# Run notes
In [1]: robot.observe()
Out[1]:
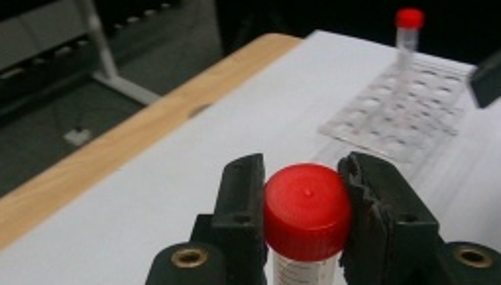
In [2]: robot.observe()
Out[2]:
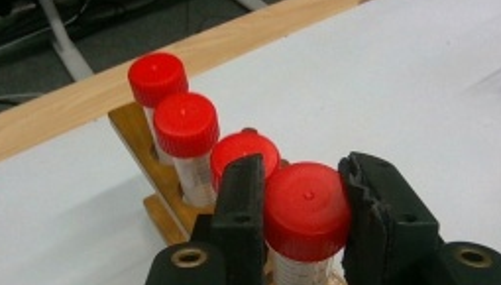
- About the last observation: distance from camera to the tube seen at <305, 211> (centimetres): 8.3
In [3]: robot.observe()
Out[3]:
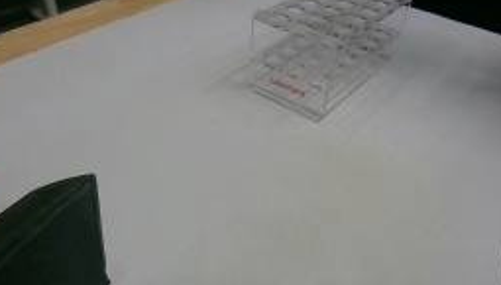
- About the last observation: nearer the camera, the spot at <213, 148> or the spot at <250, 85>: spot at <213, 148>
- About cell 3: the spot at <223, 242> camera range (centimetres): 26.6
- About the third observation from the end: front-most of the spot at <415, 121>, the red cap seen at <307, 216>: red cap seen at <307, 216>
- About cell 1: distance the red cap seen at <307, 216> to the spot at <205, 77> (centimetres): 58.2
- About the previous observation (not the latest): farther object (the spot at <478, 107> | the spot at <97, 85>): spot at <97, 85>
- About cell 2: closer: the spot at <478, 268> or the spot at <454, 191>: spot at <478, 268>
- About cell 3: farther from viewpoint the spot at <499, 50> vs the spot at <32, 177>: spot at <499, 50>
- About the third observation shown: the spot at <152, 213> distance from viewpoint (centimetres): 28.2
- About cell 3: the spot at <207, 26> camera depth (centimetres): 50.3
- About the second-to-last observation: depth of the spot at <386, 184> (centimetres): 8.2
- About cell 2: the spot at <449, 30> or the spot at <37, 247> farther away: spot at <449, 30>
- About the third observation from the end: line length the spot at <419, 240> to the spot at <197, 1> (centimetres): 277.0
